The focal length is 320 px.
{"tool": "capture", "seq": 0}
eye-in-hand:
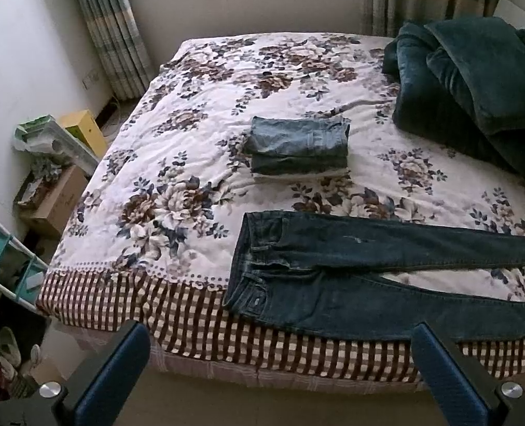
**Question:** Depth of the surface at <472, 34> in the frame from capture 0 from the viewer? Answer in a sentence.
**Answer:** The distance from the camera to the surface at <472, 34> in the frame from capture 0 is 94.7 centimeters.

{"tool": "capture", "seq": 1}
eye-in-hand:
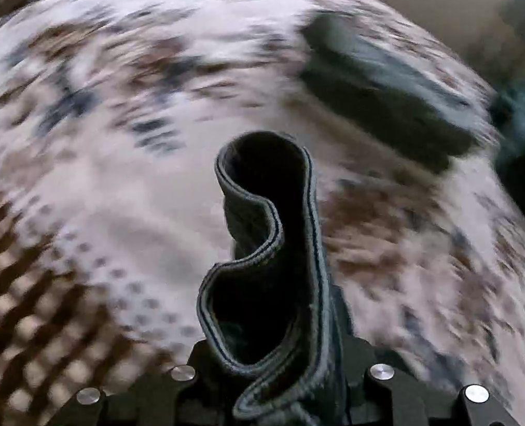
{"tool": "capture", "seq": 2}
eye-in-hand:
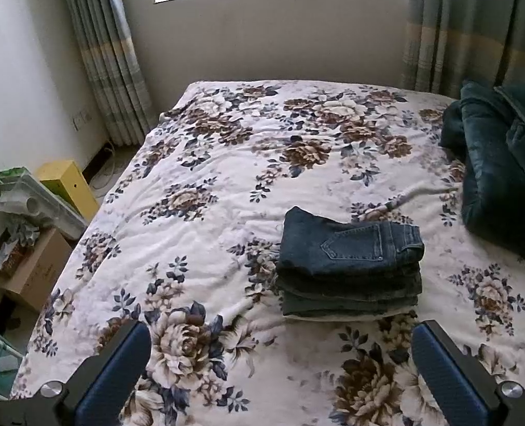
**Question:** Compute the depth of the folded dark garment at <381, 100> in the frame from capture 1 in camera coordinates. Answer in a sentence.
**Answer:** The range from the camera to the folded dark garment at <381, 100> in the frame from capture 1 is 44.2 centimeters.

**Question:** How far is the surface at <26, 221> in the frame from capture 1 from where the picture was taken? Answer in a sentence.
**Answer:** The camera sees the surface at <26, 221> in the frame from capture 1 at a depth of 27.7 centimeters.

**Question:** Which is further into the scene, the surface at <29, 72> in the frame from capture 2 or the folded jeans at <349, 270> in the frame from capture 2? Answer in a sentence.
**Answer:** Comparing the folded jeans at <349, 270> in the frame from capture 2 and the surface at <29, 72> in the frame from capture 2, the more distant object is the surface at <29, 72> in the frame from capture 2.

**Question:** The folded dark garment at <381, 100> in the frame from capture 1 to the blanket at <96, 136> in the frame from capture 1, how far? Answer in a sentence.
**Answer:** distance from the folded dark garment at <381, 100> in the frame from capture 1 to the blanket at <96, 136> in the frame from capture 1 is roughly 41.2 centimeters

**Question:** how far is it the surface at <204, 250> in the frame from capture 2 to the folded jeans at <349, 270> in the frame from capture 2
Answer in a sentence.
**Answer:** The surface at <204, 250> in the frame from capture 2 and the folded jeans at <349, 270> in the frame from capture 2 are 43.1 centimeters apart.

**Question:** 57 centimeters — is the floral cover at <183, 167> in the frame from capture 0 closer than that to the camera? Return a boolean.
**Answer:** false

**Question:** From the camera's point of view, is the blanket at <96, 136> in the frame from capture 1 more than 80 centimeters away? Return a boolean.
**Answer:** false

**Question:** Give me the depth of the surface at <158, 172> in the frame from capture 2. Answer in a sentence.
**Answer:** The camera's distance to the surface at <158, 172> in the frame from capture 2 comes out to 118.1 centimeters.

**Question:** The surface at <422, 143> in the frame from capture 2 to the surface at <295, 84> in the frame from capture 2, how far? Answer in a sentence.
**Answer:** The straight-line distance between the surface at <422, 143> in the frame from capture 2 and the surface at <295, 84> in the frame from capture 2 is 73.2 centimeters.

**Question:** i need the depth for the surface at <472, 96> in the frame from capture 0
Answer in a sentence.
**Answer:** The camera's distance to the surface at <472, 96> in the frame from capture 0 comes out to 85.7 centimeters.

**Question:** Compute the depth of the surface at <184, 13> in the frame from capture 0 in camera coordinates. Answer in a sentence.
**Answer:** The surface at <184, 13> in the frame from capture 0 has a depth from the camera of 190.9 centimeters.

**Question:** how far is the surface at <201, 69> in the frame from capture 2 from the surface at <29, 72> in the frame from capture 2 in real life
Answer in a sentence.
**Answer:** Between the surface at <29, 72> in the frame from capture 2 and the surface at <201, 69> in the frame from capture 2, the distance is 114.0 centimeters.

